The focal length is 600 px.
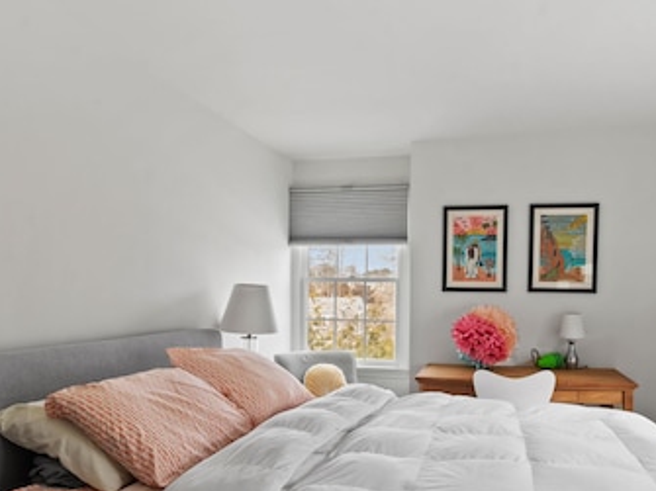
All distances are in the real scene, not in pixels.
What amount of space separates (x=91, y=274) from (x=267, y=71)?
133 cm

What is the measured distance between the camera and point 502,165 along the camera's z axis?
4.27 m

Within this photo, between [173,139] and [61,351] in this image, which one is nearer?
[61,351]

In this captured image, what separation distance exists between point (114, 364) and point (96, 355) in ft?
0.37

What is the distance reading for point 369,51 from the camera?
9.50 feet

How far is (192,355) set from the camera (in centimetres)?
253

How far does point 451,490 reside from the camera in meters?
1.41

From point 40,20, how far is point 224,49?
2.50 ft

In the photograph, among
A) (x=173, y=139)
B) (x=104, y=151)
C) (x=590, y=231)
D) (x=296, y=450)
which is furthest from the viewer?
(x=590, y=231)

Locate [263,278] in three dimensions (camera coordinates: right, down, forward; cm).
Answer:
(-46, 26, 437)

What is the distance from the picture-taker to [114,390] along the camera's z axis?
6.15 ft

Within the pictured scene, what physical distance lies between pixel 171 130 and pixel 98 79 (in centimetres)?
60

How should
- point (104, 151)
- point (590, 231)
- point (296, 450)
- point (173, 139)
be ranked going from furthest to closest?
1. point (590, 231)
2. point (173, 139)
3. point (104, 151)
4. point (296, 450)

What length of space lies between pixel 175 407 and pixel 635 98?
10.1ft

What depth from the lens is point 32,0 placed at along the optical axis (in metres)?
2.45

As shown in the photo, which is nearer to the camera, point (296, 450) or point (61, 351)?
point (296, 450)

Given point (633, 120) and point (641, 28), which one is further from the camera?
point (633, 120)

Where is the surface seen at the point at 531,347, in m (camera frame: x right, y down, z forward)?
(1.44, 0.73, 4.09)

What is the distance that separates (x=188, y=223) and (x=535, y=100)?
6.97ft

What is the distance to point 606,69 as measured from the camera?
305cm

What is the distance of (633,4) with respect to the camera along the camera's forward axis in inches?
93.4

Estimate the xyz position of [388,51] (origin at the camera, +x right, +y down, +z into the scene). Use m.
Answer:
(0.29, -0.89, 2.89)

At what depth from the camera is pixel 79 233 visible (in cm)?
263
